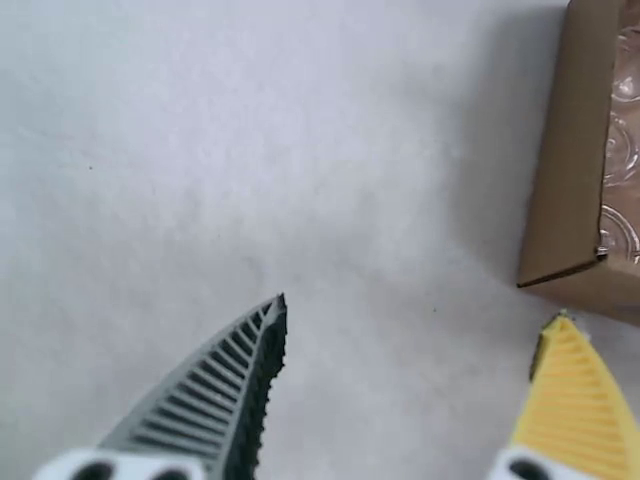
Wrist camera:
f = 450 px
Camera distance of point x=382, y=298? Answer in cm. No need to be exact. 18 centimeters
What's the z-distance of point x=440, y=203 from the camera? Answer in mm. 194 millimeters
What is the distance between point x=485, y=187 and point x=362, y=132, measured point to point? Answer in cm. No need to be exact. 6 centimeters
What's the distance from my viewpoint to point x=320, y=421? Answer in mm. 167 millimeters
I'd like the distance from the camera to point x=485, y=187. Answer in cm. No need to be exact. 20 centimeters
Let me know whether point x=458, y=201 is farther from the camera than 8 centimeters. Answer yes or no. yes
